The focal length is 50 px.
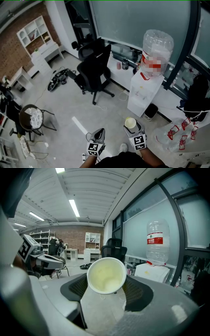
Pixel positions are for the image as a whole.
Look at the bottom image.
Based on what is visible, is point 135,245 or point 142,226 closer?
point 142,226

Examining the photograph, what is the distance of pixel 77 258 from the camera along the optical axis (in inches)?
126.84

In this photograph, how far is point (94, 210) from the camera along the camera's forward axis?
2.034m

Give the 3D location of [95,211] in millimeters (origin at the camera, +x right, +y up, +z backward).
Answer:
(-470, 1989, -2071)

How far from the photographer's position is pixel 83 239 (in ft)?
10.333

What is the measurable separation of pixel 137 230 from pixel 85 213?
2687mm

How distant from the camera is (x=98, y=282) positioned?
0.294ft

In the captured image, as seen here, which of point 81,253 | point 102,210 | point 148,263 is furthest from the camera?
point 81,253

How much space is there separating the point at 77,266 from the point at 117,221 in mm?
2908

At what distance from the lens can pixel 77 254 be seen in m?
3.044

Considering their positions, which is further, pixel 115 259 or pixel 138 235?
pixel 138 235

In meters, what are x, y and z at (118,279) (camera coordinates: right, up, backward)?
(0.026, -0.057, -0.089)

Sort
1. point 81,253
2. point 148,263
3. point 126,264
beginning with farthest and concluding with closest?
point 81,253, point 126,264, point 148,263

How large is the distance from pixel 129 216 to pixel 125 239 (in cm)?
78.6

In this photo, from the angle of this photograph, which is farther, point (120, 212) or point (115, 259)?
point (120, 212)

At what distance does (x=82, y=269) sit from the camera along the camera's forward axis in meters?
1.867

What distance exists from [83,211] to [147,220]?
2699mm

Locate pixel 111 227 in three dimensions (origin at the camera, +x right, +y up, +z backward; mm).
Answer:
(364, 1288, -2537)

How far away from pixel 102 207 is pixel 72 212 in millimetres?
1626

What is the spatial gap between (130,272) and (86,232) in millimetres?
3154

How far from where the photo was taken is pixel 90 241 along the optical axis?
10.373 feet

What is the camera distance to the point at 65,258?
2.710 meters

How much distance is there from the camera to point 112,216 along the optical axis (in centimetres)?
214.3
